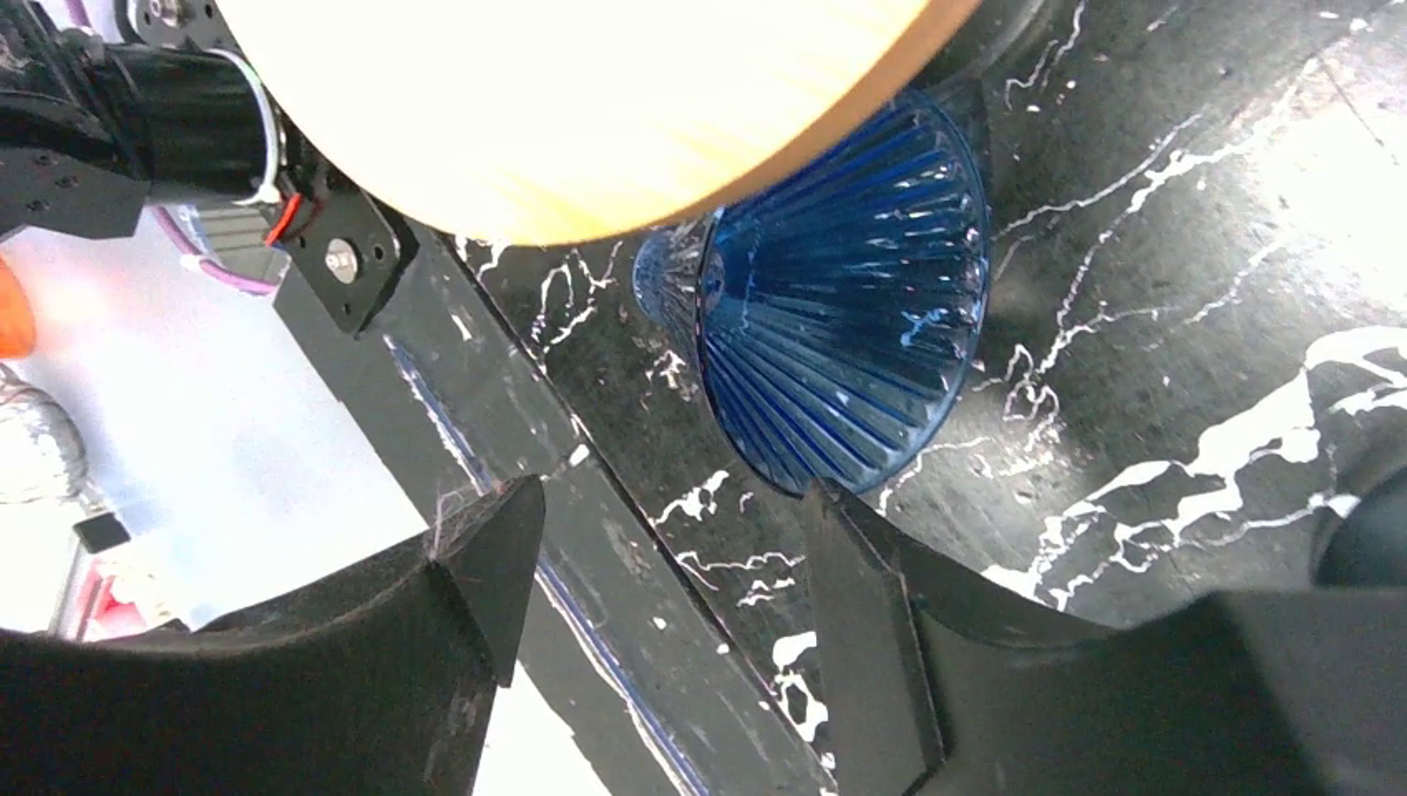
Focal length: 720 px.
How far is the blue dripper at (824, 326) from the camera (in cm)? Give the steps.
Physical span ≈ 10.2 cm
Edge pixels: (707, 394), (989, 232)
Apparent span = sqrt((989 - 707)^2 + (394 - 232)^2) = 325 px
Distance = focal length * physical span / apparent span = 720 * 10.2 / 325 = 22.6 cm
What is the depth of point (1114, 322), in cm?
17.9
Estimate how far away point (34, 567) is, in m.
0.642
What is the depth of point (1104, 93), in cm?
16.6
